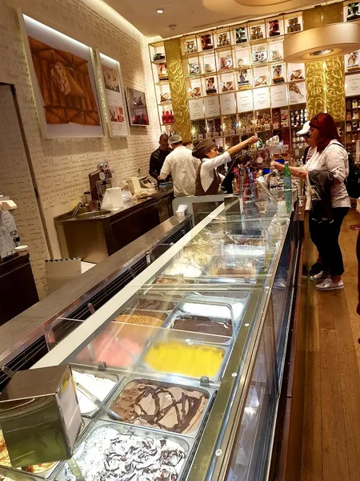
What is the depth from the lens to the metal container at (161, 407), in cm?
110.9
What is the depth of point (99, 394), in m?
1.221
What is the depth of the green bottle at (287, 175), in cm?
366.0
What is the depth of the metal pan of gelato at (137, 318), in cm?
149.2
